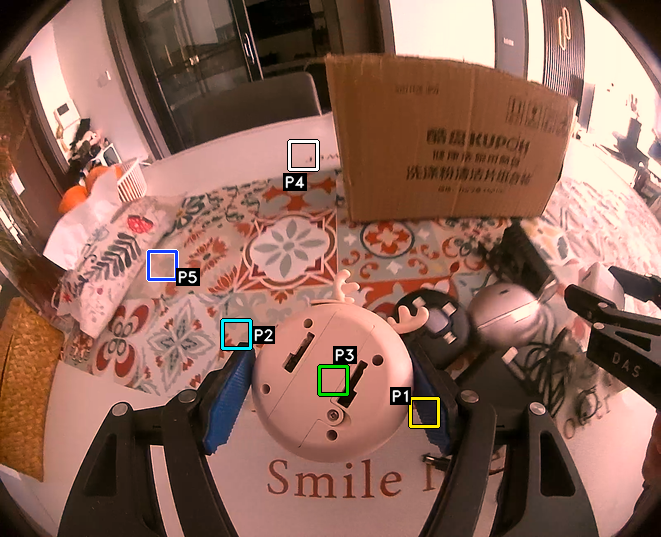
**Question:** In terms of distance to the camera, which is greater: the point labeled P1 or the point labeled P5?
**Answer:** the point labeled P5

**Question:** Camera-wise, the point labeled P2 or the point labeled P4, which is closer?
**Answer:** the point labeled P2

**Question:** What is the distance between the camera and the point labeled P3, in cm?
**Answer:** around 8.7 cm

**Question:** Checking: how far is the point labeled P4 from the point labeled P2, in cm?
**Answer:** around 29.2 cm

